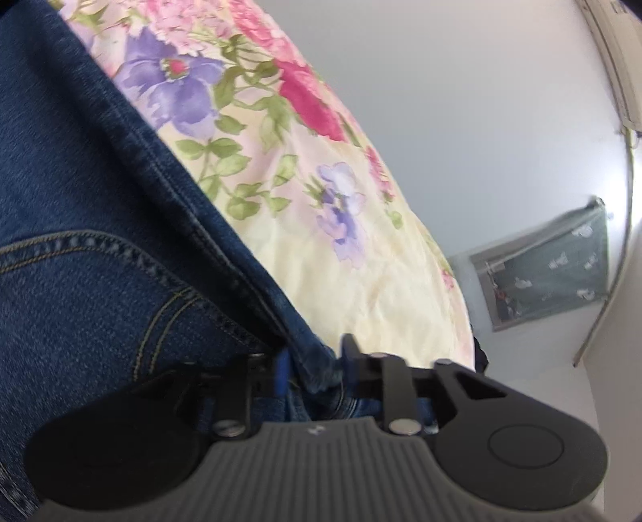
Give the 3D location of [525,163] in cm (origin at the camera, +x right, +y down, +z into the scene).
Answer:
(113.5, -58.7, 128.8)

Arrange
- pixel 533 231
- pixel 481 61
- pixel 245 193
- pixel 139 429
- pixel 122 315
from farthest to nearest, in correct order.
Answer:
pixel 533 231 → pixel 481 61 → pixel 245 193 → pixel 122 315 → pixel 139 429

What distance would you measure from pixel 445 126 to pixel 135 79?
1532 mm

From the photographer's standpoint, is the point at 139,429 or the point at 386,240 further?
the point at 386,240

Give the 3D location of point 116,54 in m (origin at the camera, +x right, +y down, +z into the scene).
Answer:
(-0.137, -0.146, 0.128)

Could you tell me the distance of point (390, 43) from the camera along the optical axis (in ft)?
3.68

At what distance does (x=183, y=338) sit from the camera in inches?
4.38

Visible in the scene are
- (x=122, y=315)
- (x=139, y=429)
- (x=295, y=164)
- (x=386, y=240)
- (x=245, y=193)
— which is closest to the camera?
(x=139, y=429)

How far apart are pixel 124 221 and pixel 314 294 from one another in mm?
144

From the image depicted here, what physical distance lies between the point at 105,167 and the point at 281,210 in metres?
0.13

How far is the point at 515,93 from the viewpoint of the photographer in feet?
3.56

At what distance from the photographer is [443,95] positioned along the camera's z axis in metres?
1.22

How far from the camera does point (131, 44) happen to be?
13.7cm

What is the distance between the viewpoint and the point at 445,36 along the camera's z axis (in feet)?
3.35

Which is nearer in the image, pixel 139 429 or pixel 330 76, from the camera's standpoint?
pixel 139 429

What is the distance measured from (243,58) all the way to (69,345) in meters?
0.28

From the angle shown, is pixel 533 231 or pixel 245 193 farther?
pixel 533 231

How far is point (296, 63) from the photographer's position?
0.984 feet

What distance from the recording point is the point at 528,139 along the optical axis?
1.21m

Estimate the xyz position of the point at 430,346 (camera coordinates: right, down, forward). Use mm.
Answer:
(132, 90, 332)

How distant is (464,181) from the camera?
147.2cm

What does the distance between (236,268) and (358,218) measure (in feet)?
0.62

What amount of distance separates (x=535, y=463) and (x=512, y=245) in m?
1.99
